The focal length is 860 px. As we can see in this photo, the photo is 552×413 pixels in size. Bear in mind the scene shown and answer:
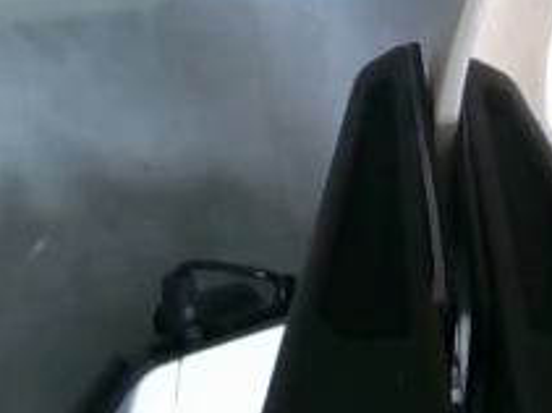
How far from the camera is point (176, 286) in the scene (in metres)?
0.619

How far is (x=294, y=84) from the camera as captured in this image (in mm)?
878

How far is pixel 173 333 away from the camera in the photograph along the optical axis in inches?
24.21

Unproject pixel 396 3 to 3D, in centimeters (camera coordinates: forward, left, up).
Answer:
(92.4, -13.5, 22.6)

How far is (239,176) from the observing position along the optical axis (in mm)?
853

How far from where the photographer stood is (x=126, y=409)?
1.887 feet

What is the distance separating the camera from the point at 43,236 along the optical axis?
2.575ft

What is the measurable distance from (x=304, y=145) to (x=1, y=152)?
0.290 m

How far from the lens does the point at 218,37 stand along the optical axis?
2.773 ft

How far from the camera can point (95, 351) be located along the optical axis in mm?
803

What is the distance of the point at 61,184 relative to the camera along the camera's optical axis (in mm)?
790

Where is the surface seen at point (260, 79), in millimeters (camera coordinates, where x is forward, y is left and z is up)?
(862, 14, 130)

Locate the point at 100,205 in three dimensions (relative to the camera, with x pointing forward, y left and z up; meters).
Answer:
(0.803, 0.157, 0.004)
